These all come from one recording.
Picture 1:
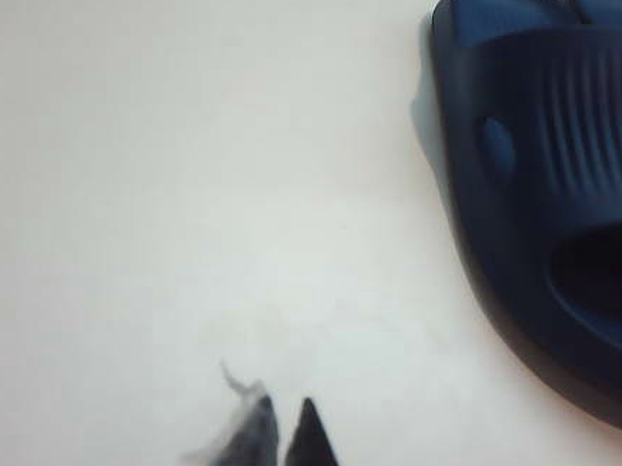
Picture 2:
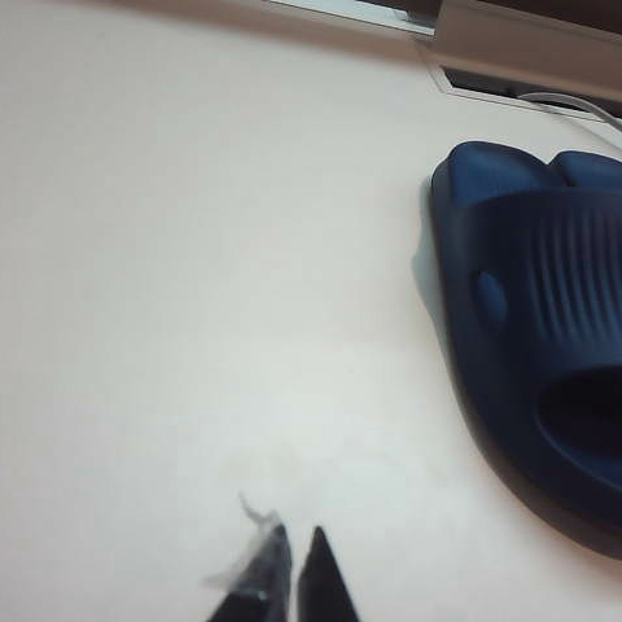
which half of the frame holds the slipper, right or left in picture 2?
right
